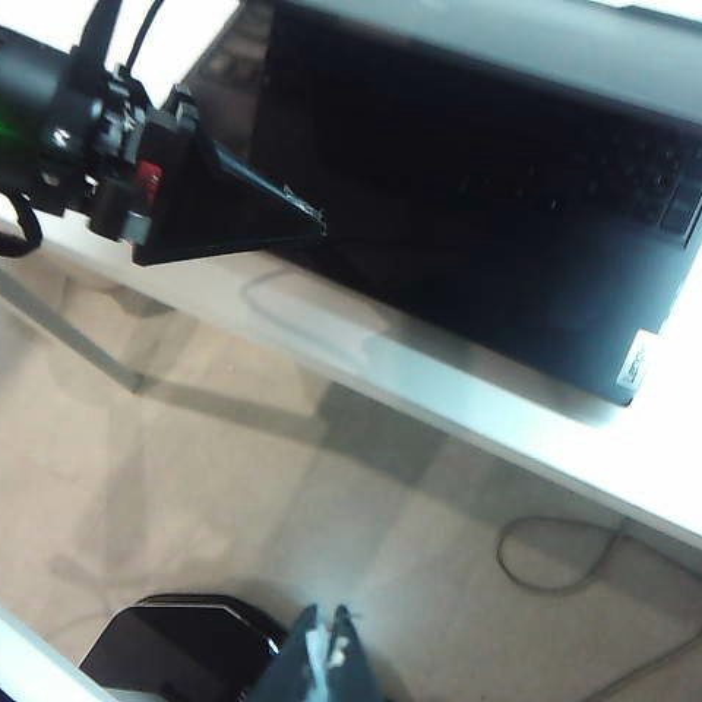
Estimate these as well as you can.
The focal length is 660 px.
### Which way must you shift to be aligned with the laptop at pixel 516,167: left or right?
Easy: right.

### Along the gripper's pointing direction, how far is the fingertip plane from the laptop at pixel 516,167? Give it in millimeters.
338mm forward.

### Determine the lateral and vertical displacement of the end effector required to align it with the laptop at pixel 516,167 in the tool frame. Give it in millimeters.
It's 82mm right and 35mm down in the gripper's frame.

